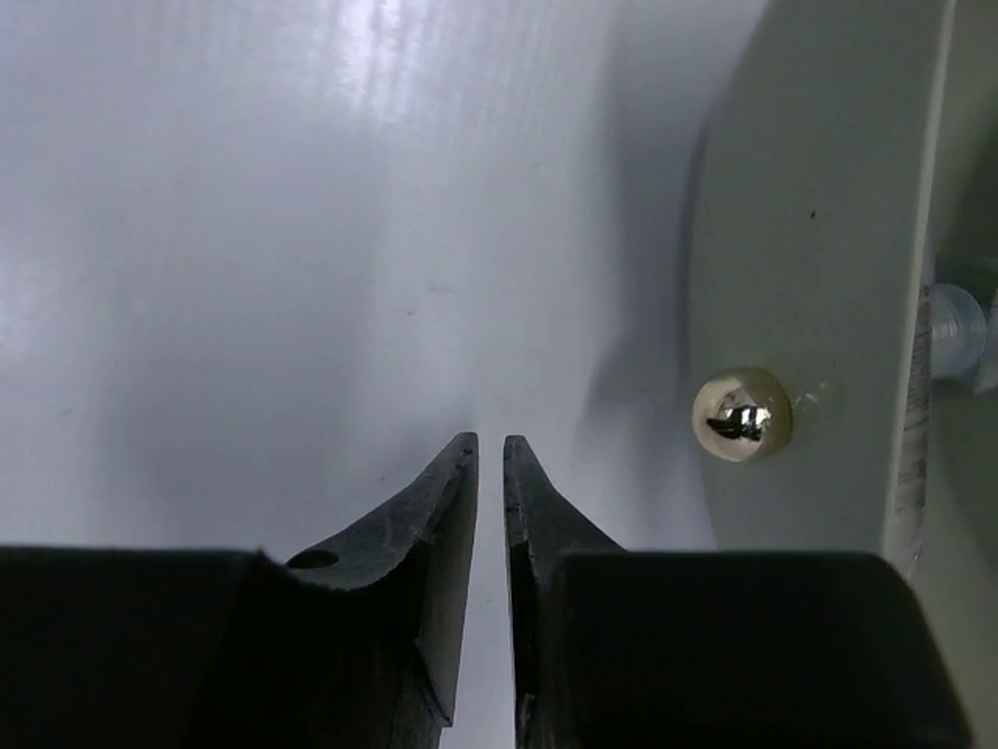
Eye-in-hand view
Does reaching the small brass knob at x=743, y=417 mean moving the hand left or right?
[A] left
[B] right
[B] right
